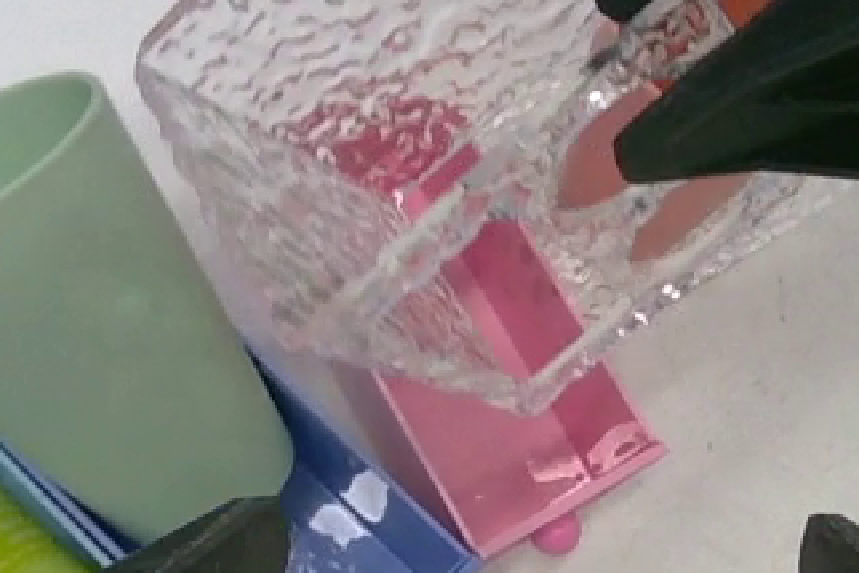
Teleop check — nudging the hand 200 millimeters forward, would it still be short of the green cup near (6, 251)?
=> nope
The gripper must shift which way to line up with the green cup near (6, 251), left or right? Answer in a sentence.
=> With the gripper as reference, the green cup near (6, 251) sits to the left.
